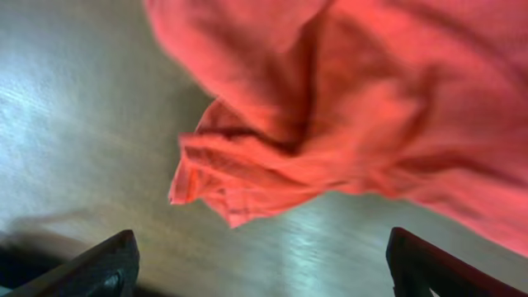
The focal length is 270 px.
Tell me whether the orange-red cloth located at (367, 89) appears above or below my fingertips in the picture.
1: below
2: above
2
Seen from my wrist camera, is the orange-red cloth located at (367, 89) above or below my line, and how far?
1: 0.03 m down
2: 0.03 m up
2
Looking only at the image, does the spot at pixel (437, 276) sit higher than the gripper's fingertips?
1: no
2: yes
1
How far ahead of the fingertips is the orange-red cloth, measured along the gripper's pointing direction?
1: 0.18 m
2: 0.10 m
2
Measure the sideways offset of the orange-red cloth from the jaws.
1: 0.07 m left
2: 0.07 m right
2
